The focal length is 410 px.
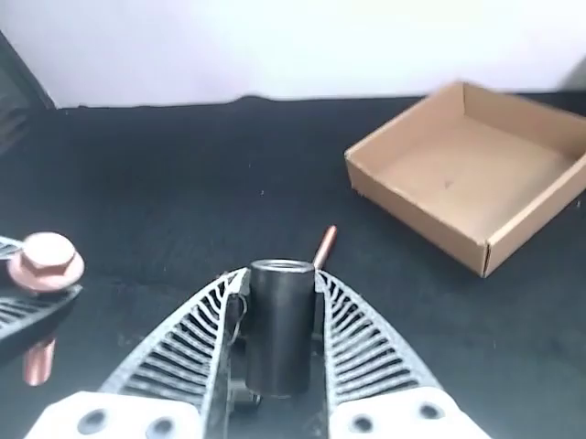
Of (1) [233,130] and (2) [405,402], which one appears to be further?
(1) [233,130]

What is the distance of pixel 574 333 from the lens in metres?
0.266

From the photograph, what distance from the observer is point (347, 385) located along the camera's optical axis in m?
0.084

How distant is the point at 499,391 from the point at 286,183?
28.0cm

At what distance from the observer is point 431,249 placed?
342 millimetres

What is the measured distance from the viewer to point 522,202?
0.343 meters

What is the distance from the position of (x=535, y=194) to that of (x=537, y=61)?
6.75 inches

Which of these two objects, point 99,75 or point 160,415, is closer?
point 160,415

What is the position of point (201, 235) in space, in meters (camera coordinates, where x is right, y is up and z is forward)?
(-0.091, -0.023, 0.436)

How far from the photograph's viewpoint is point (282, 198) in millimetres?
441

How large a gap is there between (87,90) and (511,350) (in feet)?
2.187

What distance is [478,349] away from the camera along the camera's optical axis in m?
0.276

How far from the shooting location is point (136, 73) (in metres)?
0.602

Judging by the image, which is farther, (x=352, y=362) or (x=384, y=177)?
(x=384, y=177)

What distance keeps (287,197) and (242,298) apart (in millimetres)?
323

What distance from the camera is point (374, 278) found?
33.7 centimetres

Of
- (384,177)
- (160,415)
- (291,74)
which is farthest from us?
(291,74)

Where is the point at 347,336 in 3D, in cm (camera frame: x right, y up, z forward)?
(1.4, -2.9, 9.8)

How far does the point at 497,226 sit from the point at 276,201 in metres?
0.210

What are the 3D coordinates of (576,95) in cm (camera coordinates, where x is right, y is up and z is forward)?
(29.8, 12.2, 43.0)

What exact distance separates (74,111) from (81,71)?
0.354 feet

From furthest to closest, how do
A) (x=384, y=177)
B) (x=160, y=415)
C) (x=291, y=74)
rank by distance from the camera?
(x=291, y=74) → (x=384, y=177) → (x=160, y=415)

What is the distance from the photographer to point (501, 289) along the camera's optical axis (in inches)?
11.84
